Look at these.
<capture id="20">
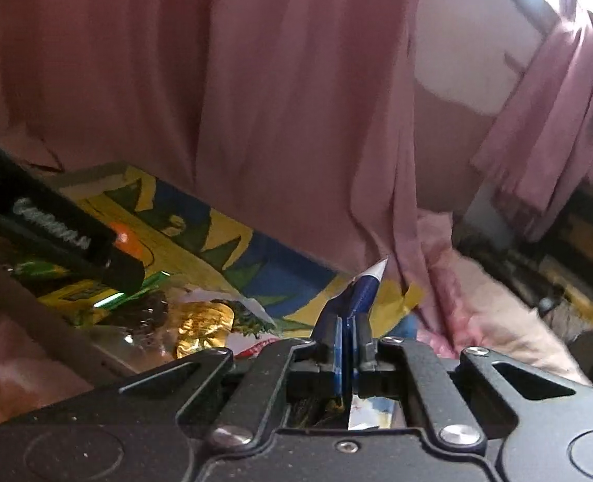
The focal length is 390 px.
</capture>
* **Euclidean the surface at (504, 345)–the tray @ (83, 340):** 392mm.
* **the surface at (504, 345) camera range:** 369mm.
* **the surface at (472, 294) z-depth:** 441mm.
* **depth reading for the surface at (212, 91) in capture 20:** 440mm.
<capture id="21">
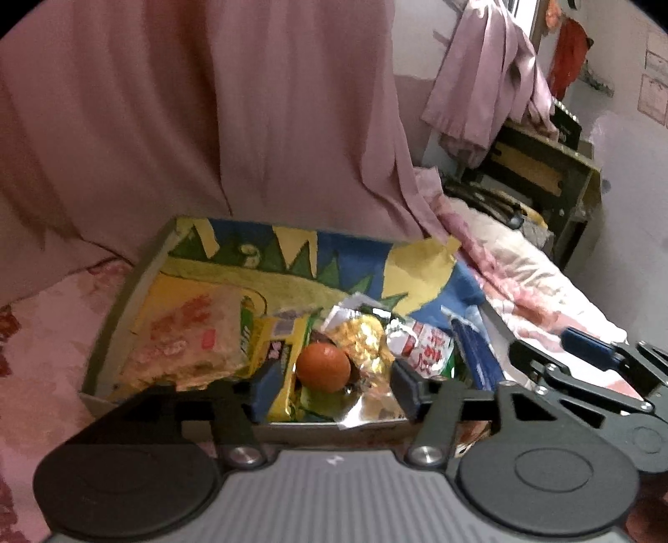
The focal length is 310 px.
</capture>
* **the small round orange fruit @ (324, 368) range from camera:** 180mm.
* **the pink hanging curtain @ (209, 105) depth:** 311mm.
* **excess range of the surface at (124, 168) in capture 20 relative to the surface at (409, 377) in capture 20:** 338mm.
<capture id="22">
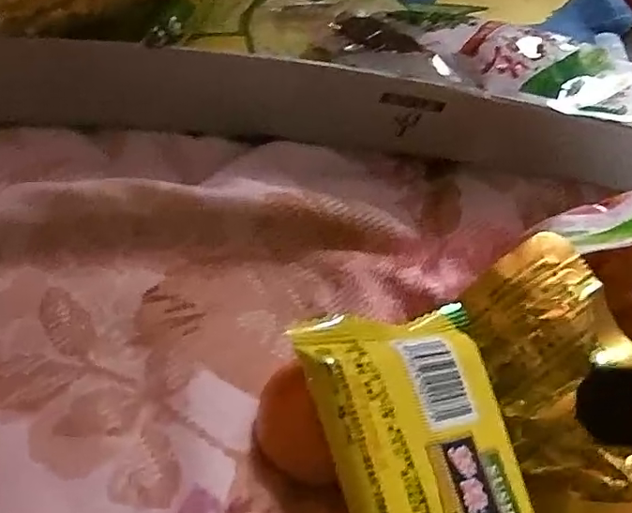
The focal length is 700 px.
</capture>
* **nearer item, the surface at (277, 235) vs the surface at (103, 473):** The surface at (103, 473).
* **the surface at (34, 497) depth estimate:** 151mm.
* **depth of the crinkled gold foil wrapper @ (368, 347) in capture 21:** 240mm.
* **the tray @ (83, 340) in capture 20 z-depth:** 181mm.
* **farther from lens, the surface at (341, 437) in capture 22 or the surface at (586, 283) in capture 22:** The surface at (586, 283) in capture 22.
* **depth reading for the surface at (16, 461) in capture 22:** 155mm.
